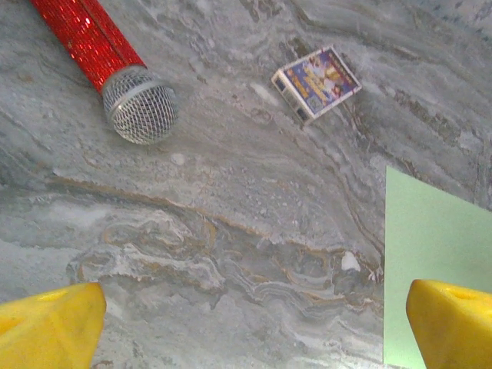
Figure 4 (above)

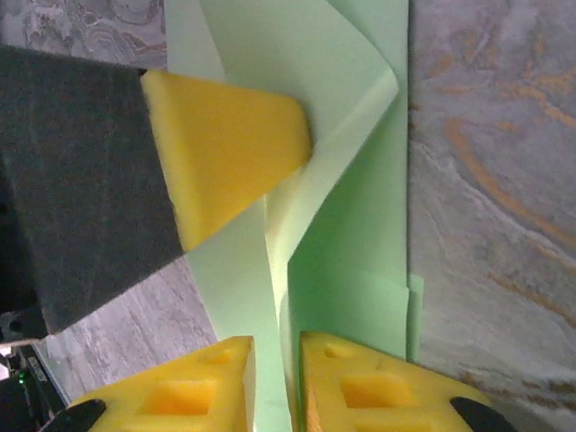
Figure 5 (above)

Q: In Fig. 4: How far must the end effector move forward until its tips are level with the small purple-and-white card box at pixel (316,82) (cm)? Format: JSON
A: {"answer_cm": 25.3}
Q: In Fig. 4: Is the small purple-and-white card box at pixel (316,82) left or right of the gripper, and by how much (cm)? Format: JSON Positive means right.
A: {"right_cm": 6.3}
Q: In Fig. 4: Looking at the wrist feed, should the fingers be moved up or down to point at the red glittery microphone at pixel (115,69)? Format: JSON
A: {"answer": "up"}
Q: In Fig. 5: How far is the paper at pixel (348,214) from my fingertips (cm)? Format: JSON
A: {"answer_cm": 3.5}
